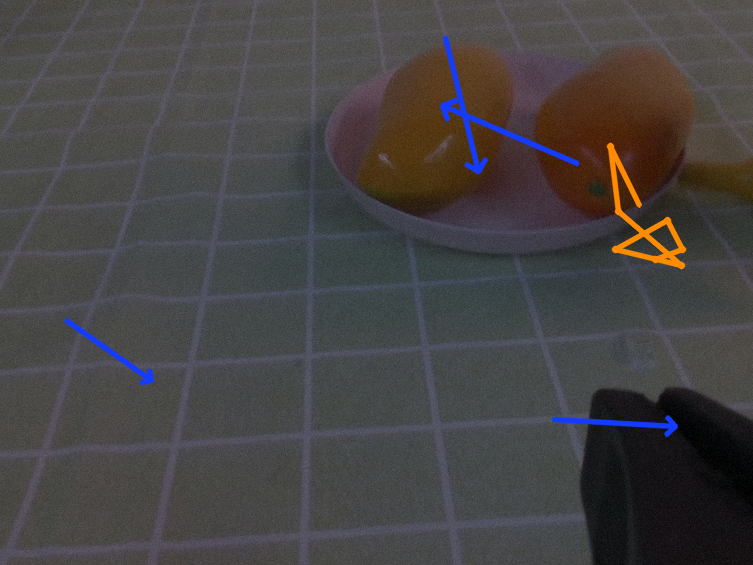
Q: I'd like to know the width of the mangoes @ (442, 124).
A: 6.2 centimetres
